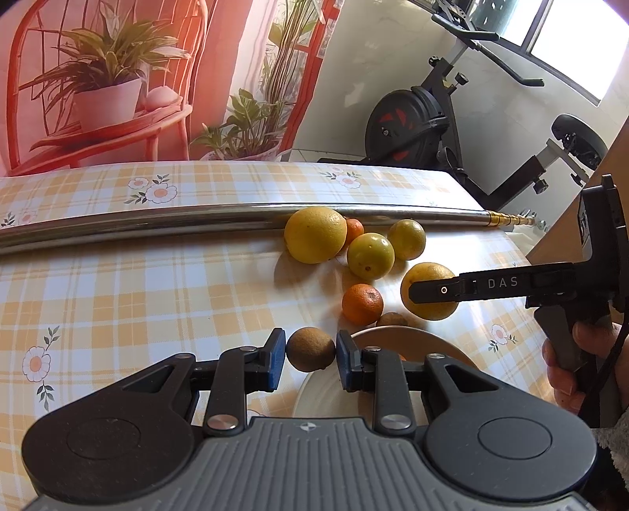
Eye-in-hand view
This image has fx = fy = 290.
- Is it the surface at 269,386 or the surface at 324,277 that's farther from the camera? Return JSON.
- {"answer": "surface at 324,277"}
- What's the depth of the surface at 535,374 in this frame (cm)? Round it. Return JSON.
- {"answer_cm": 28}
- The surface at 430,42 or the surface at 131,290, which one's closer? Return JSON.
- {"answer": "surface at 131,290"}
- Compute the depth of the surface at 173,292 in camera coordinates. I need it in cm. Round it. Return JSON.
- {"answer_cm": 23}
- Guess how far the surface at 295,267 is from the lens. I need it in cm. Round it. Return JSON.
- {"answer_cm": 29}
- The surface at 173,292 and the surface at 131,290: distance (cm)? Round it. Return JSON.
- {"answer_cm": 4}
